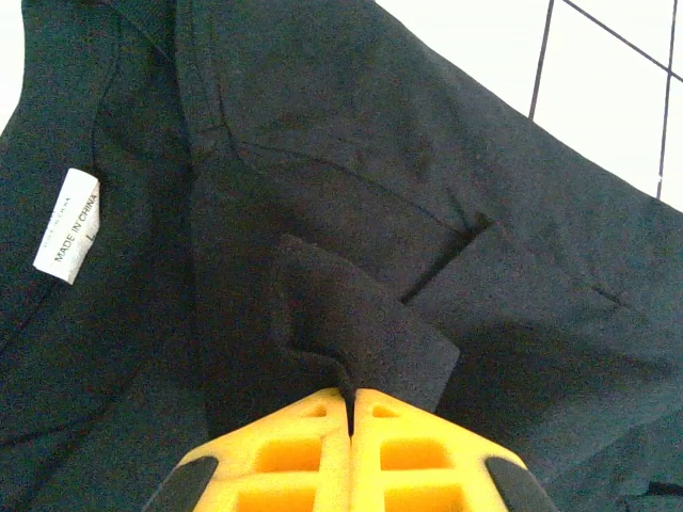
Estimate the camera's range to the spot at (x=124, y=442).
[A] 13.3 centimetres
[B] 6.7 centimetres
[A]
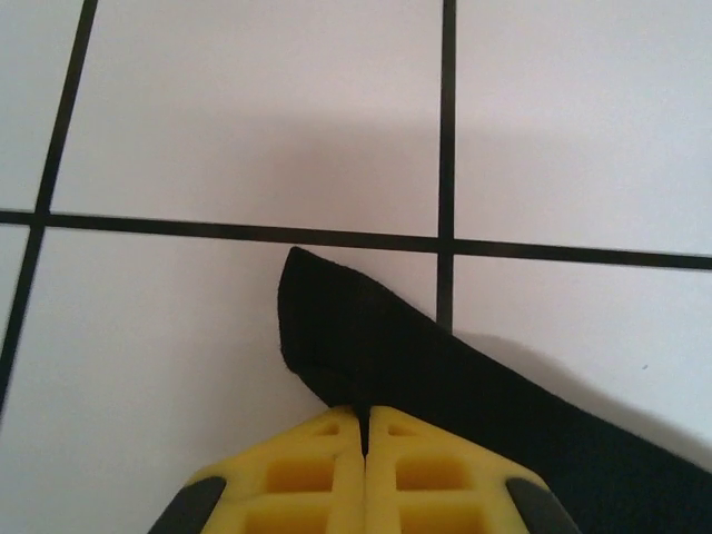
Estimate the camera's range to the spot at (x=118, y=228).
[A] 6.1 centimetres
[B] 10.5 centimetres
[B]
